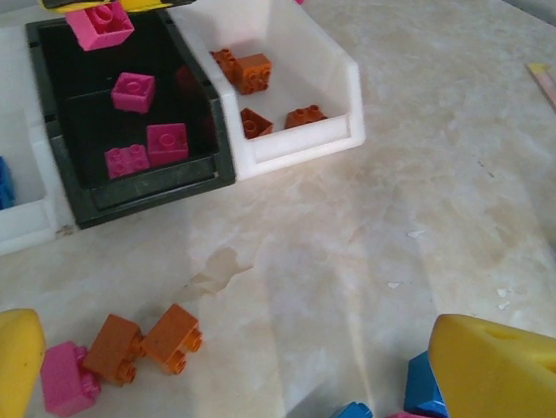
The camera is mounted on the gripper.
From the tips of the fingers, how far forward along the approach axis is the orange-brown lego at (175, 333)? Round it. About 10 centimeters along the axis.
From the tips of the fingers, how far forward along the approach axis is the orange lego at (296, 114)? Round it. About 28 centimeters along the axis.
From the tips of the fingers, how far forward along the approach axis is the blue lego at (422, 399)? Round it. About 8 centimeters along the axis.
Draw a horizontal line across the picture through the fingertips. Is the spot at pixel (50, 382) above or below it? The spot at pixel (50, 382) appears below the fingertips in the picture.
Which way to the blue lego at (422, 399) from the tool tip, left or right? Going by the photo, right.
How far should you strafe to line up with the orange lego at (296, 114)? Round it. For the orange lego at (296, 114): 6 centimeters right.
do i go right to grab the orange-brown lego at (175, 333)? no
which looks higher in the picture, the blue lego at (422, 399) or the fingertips In the picture, the fingertips appear higher than the blue lego at (422, 399).
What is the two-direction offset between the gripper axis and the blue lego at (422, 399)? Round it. It's 11 centimeters right and 13 centimeters down.
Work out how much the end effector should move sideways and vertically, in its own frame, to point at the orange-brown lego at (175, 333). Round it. It's 3 centimeters left and 10 centimeters down.
